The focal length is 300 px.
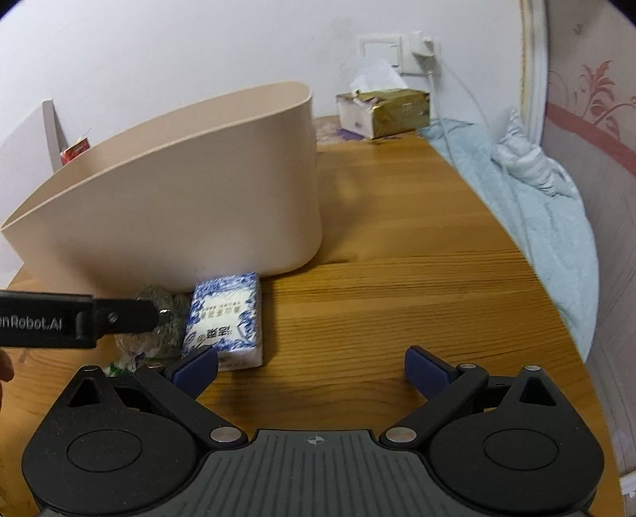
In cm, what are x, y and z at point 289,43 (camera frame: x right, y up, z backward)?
(-5.6, 46.4, -44.7)

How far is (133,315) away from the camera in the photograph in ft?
0.46

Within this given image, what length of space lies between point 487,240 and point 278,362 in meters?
0.19

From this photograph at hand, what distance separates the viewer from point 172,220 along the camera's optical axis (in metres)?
0.16

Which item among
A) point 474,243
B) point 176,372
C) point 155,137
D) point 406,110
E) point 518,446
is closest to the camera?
point 518,446

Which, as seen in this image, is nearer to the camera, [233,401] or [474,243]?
[233,401]

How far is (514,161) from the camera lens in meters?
0.40

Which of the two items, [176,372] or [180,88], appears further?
[180,88]

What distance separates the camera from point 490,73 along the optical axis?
1.491 feet

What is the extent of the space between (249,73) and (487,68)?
517 millimetres

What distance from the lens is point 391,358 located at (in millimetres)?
159

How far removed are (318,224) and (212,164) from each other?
0.09 m

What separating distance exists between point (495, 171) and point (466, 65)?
0.28 meters

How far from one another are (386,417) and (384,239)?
0.14 metres

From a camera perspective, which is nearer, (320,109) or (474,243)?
(474,243)

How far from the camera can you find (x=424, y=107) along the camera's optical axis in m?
0.42

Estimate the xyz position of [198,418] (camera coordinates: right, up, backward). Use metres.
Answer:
(-0.029, -0.034, -0.062)

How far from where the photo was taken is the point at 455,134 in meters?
0.50

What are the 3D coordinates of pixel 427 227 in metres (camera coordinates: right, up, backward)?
(0.094, 0.044, -0.241)

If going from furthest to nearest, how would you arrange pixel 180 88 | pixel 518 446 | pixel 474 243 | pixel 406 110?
1. pixel 180 88
2. pixel 406 110
3. pixel 474 243
4. pixel 518 446

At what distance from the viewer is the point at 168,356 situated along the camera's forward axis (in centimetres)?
16.0

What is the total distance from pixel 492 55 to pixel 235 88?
569 millimetres

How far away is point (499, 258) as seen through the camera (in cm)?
20.2
